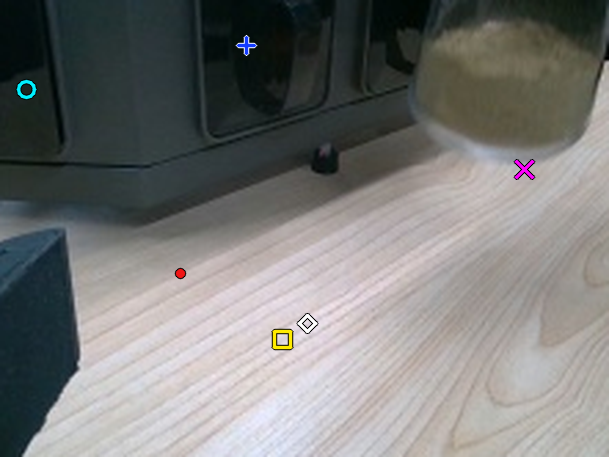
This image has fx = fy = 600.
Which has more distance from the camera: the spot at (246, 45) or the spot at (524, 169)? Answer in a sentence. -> Of the spot at (524, 169) and the spot at (246, 45), the one sitting further away is the spot at (524, 169).
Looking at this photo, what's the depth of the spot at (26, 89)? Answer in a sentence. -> The spot at (26, 89) is at a depth of 24.9 cm.
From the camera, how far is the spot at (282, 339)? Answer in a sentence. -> From the look of it, the spot at (282, 339) is 24.5 cm from the camera.
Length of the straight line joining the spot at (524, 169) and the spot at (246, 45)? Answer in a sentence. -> The distance from the spot at (524, 169) to the spot at (246, 45) is 23.0 cm.
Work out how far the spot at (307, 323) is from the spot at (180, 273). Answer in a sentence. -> The distance of the spot at (307, 323) from the spot at (180, 273) is about 6.5 cm.
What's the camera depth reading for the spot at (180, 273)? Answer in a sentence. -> The distance between the camera and the spot at (180, 273) comes out to 27.7 cm.
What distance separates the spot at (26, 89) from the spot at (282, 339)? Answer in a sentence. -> The real-world distance between the spot at (26, 89) and the spot at (282, 339) is approximately 15.1 cm.
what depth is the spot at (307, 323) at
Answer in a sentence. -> Looking through the camera, the spot at (307, 323) is about 25.5 cm away.
